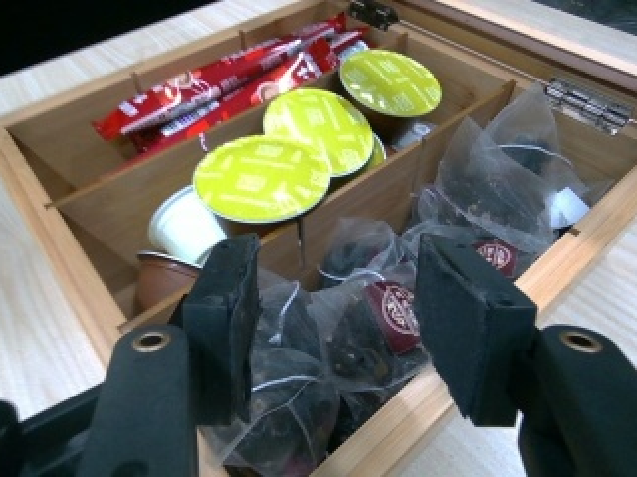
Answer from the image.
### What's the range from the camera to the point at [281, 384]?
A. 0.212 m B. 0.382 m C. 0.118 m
C

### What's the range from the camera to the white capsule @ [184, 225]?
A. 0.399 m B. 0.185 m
B

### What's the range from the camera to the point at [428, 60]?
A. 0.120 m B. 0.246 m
B

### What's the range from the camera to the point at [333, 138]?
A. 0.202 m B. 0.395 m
A

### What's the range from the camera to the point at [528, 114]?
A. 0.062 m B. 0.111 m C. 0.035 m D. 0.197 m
D

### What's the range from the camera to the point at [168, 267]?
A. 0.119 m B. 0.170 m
B

